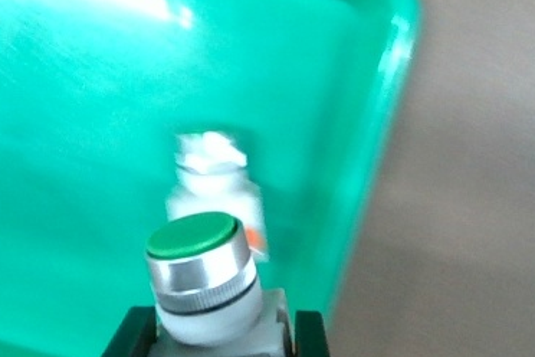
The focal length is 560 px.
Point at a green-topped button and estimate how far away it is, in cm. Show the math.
Pixel: (191, 235)
Endpoints: (147, 246), (238, 224)
Size in pixels = √((238 − 147)² + (246 − 224)²) = 94 px
Real size ≈ 2.4 cm
Depth = focal length × real size ÷ size in pixels = 560 × 2.4 ÷ 94 = 14.3 cm
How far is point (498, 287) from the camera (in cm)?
27.6
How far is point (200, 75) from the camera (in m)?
0.259
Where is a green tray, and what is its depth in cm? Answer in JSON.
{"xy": [16, 22], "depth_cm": 25.8}
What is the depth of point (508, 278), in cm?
27.6
